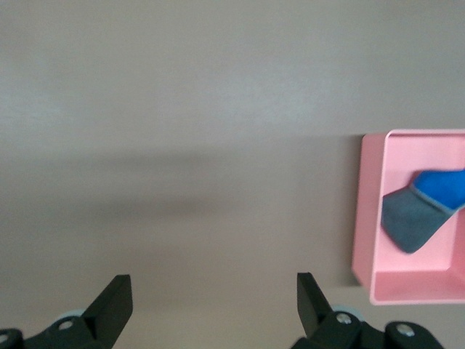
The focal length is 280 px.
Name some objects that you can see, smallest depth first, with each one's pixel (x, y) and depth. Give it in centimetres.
1. blue and gray cloth: [411, 214]; 54.8 cm
2. pink plastic bin: [434, 273]; 60.8 cm

